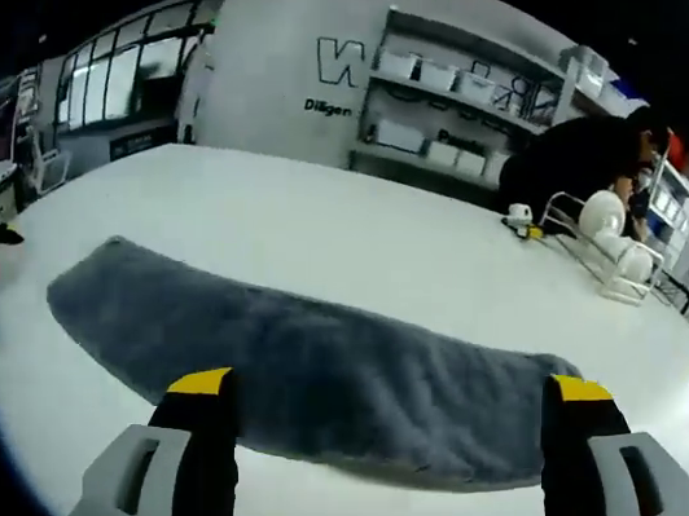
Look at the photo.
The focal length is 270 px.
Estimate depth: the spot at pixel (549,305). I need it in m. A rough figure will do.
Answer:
The camera is 0.40 metres from the spot at pixel (549,305).
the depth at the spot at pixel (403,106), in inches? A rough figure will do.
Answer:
85 inches or so.
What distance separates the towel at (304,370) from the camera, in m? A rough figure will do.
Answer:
Estimated at 0.22 metres.
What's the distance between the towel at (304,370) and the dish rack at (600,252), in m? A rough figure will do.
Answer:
Roughly 0.79 metres.
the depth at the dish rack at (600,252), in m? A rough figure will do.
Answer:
I'd estimate 0.51 metres.
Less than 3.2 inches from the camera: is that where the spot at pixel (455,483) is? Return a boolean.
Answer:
False
